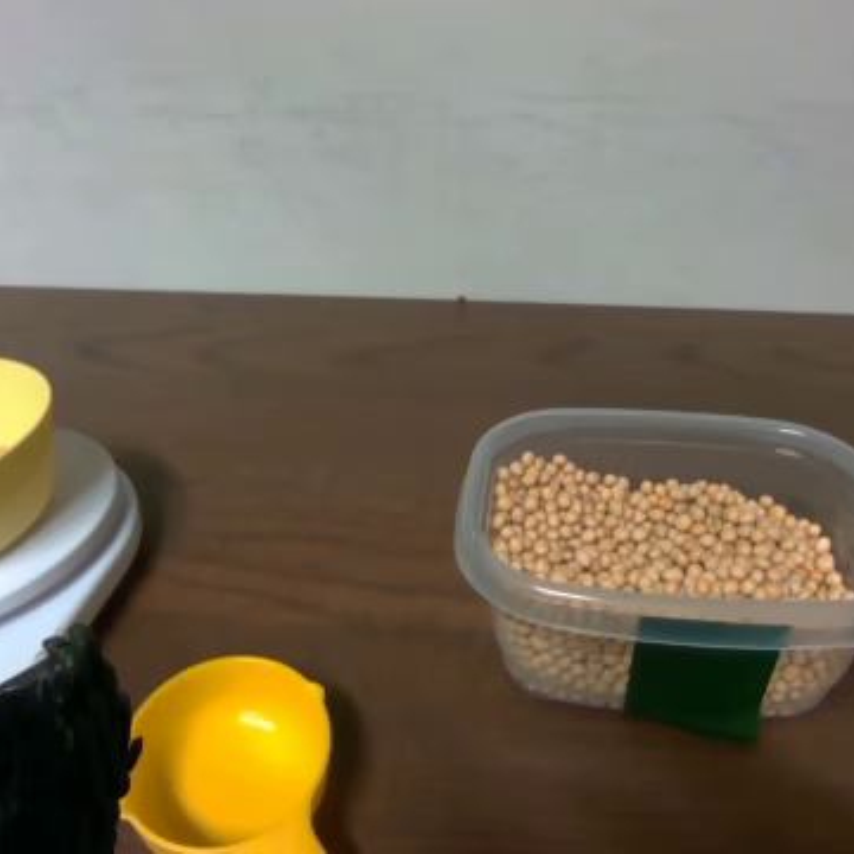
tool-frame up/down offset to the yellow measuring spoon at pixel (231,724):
12.6 centimetres down
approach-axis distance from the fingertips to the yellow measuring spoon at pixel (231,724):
11.8 centimetres
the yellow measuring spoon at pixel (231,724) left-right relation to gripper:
Left
